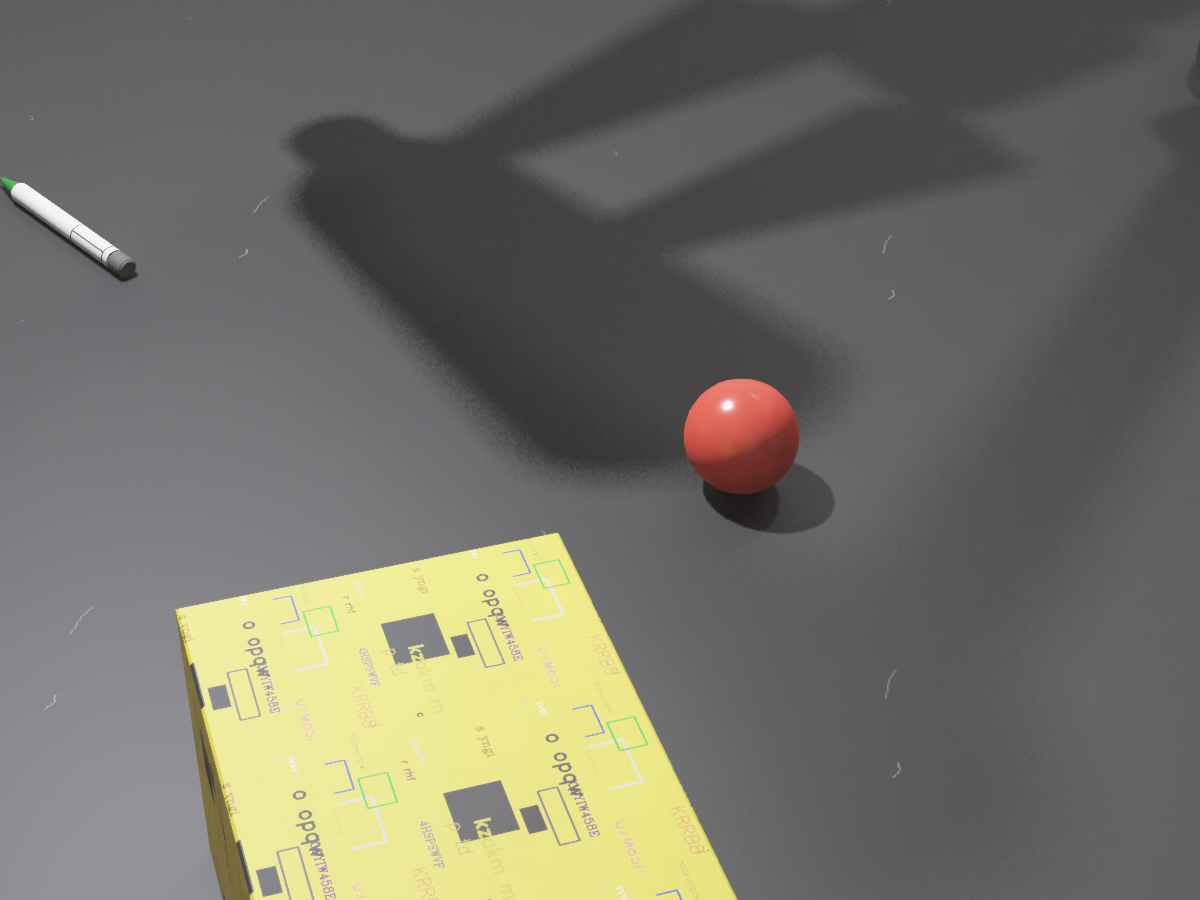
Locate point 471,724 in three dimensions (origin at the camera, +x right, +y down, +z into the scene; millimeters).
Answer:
(-34, 73, 575)

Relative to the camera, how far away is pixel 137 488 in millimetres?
811

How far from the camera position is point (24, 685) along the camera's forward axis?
0.727 metres

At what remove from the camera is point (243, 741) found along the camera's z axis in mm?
569

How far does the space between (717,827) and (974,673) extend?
11.5cm

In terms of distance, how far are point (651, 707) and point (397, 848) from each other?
0.194m

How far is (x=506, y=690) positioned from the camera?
58.5cm

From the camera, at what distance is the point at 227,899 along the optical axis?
2.058 ft

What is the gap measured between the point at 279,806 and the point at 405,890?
4.4 cm

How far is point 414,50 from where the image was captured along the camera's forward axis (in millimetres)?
1093

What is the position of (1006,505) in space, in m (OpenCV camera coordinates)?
(0.151, 0.021, 0.809)

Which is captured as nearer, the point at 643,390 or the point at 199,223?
the point at 643,390

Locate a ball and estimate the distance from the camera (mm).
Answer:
(741, 436), 784 mm

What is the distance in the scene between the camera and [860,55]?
43.08 inches

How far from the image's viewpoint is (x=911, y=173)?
1.002 m

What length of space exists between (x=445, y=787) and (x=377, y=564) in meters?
0.230

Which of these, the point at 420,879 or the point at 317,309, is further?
the point at 317,309

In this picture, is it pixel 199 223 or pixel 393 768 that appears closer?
pixel 393 768
